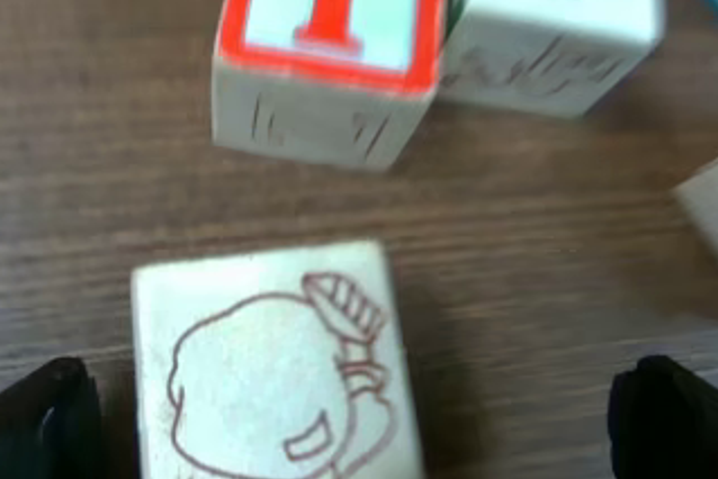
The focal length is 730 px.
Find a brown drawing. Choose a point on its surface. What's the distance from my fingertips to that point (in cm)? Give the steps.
Where the fingertips would meet: pixel (360, 397), depth ≈ 9.5 cm
Brown drawing: pixel (284, 421), depth ≈ 7.9 cm
Forward = object depth - fingertip depth = 7.9 - 9.5 = -1.6 cm
Right of the fingertips ≈ -0.8 cm
Down from the fingertips ≈ -0.3 cm
Total distance = sqrt(forward^2 + right^2 + down^2) = sqrt((-1.6)^2 + (-0.8)^2 + (-0.3)^2) = 1.8 cm
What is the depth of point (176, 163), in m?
0.118
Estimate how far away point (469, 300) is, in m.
0.119
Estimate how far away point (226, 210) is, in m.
0.117
